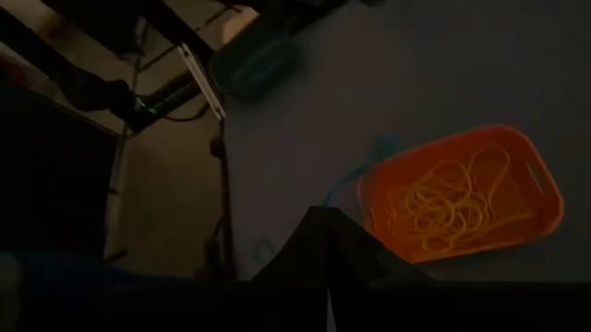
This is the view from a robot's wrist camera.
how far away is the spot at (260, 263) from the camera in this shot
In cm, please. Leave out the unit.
40.6
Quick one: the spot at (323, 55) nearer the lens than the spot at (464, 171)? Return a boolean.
False
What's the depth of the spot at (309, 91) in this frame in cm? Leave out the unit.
48.7
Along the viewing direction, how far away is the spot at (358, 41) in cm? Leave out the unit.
47.7
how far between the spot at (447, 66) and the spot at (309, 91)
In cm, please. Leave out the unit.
20.3
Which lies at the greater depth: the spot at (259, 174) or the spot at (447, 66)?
spot at (259, 174)
